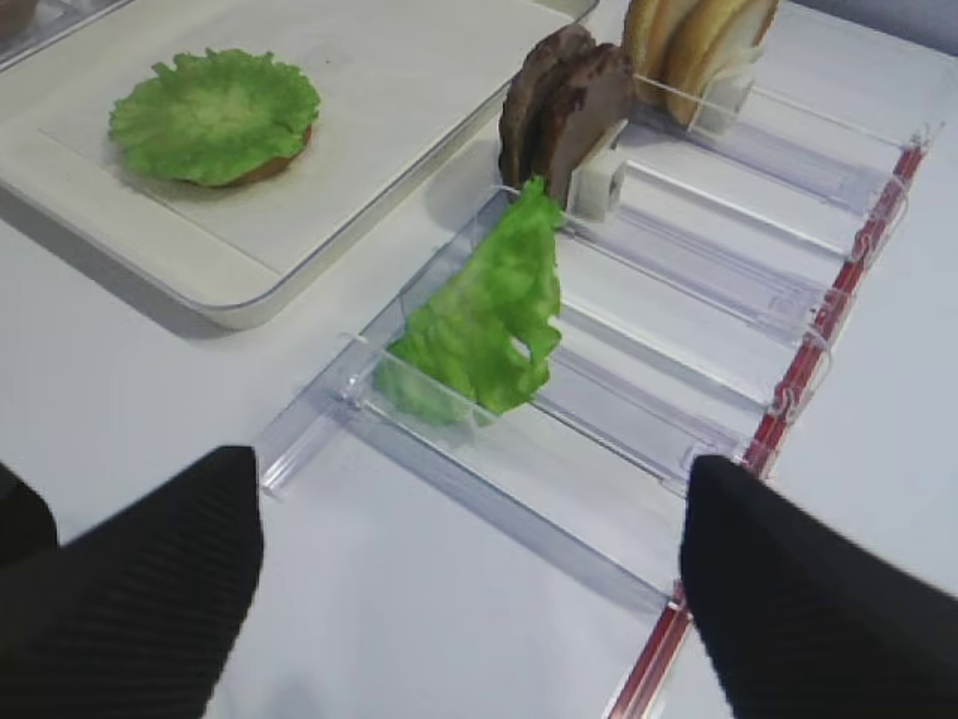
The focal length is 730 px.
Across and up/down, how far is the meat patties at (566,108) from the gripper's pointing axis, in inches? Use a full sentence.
To line the gripper up with the meat patties at (566,108) in its own frame, it should move 1.6 inches to the right and 1.7 inches up.
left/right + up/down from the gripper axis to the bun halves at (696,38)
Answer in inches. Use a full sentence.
The in-plane displacement from the gripper axis to the bun halves at (696,38) amounts to 4.5 inches to the right and 2.8 inches up.
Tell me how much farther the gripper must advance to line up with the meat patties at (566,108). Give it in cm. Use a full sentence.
Depth-wise, along the approach, the meat patties at (566,108) lies in front of the fingers by 24.3 centimetres.
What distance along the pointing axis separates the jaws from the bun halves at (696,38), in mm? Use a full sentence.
Only counting the approach direction, the bun halves at (696,38) is forward of the fingertip plane by 312 millimetres.
